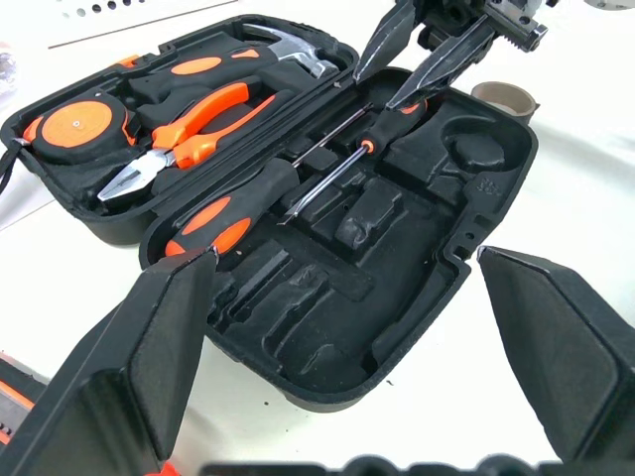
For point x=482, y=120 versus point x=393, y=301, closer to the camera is point x=393, y=301.
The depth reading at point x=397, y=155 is 25.2 centimeters.
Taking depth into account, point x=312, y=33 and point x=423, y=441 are 31.6 centimeters apart.
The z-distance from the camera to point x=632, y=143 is 30.3 centimeters.
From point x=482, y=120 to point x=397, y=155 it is 7.9 centimeters.
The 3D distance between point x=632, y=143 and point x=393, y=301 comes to 25.7 centimeters.
